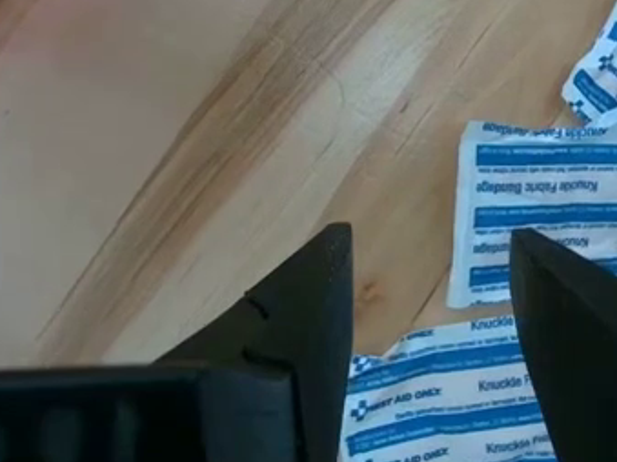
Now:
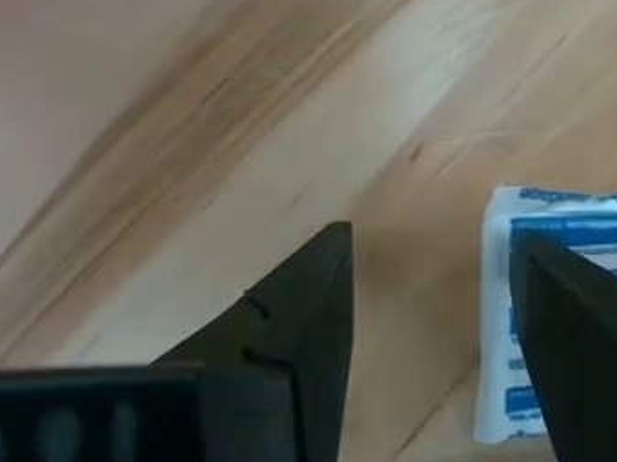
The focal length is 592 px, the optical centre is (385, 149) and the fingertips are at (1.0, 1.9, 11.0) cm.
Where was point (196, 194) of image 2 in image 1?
[258, 149]
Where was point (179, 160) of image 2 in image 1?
[245, 127]
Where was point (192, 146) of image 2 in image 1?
[253, 116]
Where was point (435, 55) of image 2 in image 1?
[412, 38]
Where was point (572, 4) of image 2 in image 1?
out of view
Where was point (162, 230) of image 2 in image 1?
[238, 176]
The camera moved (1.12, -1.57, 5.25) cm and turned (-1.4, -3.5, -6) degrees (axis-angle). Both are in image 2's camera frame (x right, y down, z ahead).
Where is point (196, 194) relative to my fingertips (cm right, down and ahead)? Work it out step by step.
Match in image 1: (258, 149)
Lens distortion: small
Without the rotation = (258, 149) rotated by (1.4, 3.5, 6) degrees = (297, 123)
Parallax in x = 297 - 196 = 101 px
Pixels from centre = 297 - 385 = -88 px
Depth = (focal length * move right - pixels from centre * move ahead) / parallax = (592 * 1.12 - (-88) * 5.25) / 101 = (663.04 - (-462)) / 101 = 1125.04 / 101 = 11.1 cm
Right of the camera = (x - centre x) * depth / focal length = (196 - 385) * 11.1 / 592 = -3.5 cm
Down from the camera = (y - centre y) * depth / focal length = (194 - 149) * 11.1 / 592 = 0.8 cm
Offset = (right, down, depth) - fingertips = (-3.5, 0.8, 11.1) - (1.0, 1.9, 11.0) = (-4.5, -1.1, 0.1) cm
Is that point where the fingertips would close? maybe
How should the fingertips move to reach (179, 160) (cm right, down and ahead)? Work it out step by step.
Match in image 1: (245, 127)
Lens distortion: small
Without the rotation = (245, 127) rotated by (1.4, 3.5, 6) degrees = (286, 100)
Parallax in x = 286 - 179 = 107 px
Pixels from centre = 286 - 385 = -99 px
Depth = (focal length * move right - pixels from centre * move ahead) / parallax = (592 * 1.12 - (-99) * 5.25) / 107 = (663.04 - (-519.75)) / 107 = 1182.79 / 107 = 11.1 cm
Right of the camera = (x - centre x) * depth / focal length = (179 - 385) * 11.1 / 592 = -3.9 cm
Down from the camera = (y - centre y) * depth / focal length = (160 - 149) * 11.1 / 592 = 0.2 cm
Offset = (right, down, depth) - fingertips = (-3.9, 0.2, 11.1) - (1.0, 1.9, 11.0) = (-4.9, -1.7, 0.1) cm
Is that point where the fingertips would close? maybe
